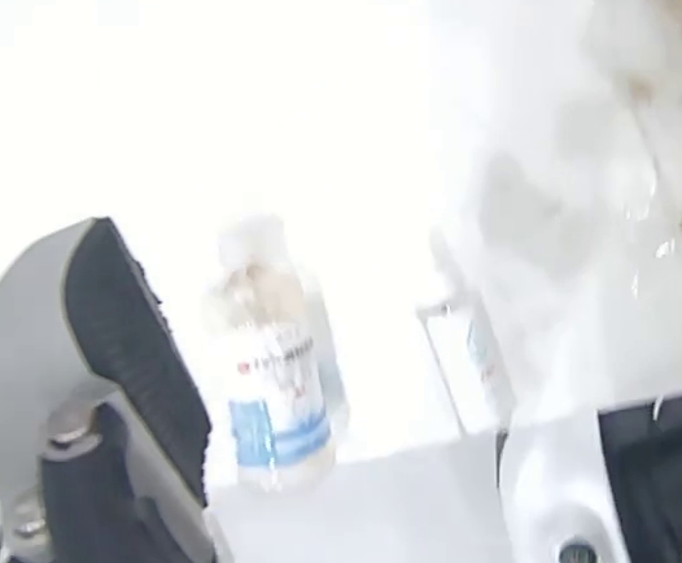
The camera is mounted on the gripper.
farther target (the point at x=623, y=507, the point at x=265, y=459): the point at x=623, y=507
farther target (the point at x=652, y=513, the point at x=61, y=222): the point at x=652, y=513
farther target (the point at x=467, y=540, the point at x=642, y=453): the point at x=467, y=540
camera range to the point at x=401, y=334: 44.6 cm
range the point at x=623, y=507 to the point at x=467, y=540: 43.1 cm
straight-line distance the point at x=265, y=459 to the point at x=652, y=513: 65.1 cm
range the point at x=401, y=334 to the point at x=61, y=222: 25.6 cm
